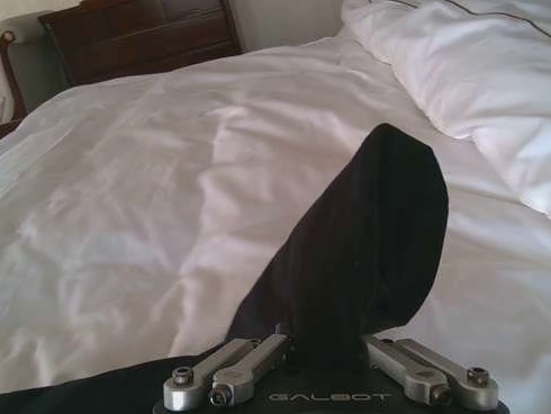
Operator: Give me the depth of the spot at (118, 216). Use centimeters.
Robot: 62 centimeters, roughly.
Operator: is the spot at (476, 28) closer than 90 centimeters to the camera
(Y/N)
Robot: Y
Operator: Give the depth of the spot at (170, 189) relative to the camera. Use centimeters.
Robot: Approximately 66 centimeters.
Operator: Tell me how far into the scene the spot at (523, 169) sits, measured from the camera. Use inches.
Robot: That's 16 inches.
